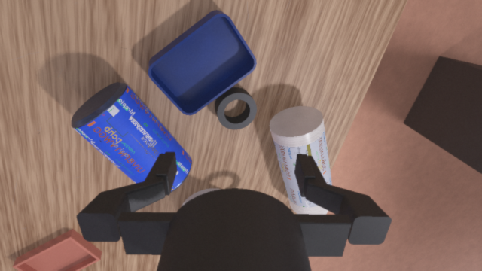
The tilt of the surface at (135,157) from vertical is 88 deg.
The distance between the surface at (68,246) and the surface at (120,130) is 0.24 m.
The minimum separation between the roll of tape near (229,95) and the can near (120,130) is 0.05 m.
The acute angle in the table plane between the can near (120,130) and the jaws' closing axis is 60 deg.
